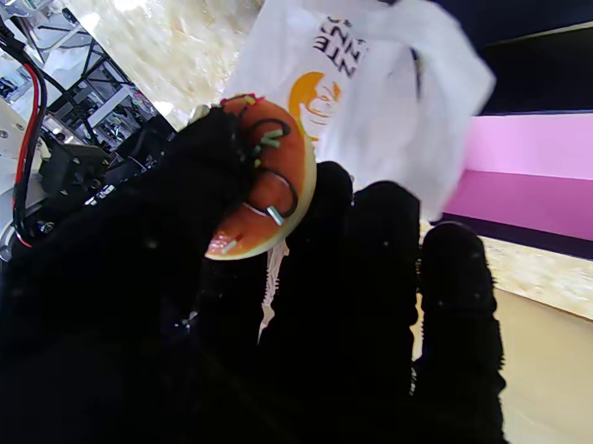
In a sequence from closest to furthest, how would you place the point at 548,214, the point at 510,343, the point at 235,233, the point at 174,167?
the point at 174,167 < the point at 235,233 < the point at 548,214 < the point at 510,343

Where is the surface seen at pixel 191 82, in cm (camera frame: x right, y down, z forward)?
(-18.2, -24.0, 57.2)

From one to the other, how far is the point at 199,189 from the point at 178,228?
1.2cm

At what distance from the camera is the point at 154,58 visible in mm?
586

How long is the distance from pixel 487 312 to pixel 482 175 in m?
0.261

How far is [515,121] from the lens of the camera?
0.279 m

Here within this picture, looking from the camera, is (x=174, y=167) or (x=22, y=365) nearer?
(x=22, y=365)

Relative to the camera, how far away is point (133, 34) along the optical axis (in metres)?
0.564

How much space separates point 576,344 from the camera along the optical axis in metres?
0.442

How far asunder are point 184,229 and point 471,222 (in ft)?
0.983

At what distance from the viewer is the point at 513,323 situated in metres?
0.482

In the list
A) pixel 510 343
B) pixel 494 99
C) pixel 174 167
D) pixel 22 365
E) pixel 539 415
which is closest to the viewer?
pixel 22 365

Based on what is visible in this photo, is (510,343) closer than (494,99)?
No

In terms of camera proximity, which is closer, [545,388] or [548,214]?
[548,214]

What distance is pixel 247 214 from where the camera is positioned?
96 mm

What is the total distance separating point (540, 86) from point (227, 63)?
0.382 meters

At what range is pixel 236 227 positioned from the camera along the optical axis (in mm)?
97

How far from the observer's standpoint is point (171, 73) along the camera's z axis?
23.18 inches

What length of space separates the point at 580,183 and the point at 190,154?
32.3cm

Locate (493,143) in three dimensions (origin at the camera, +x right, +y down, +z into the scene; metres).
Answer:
(0.172, -0.068, 0.307)

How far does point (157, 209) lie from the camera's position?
0.061 m

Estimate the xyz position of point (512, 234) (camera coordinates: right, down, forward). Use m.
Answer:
(0.172, 0.010, 0.280)

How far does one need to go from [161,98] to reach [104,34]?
0.496ft
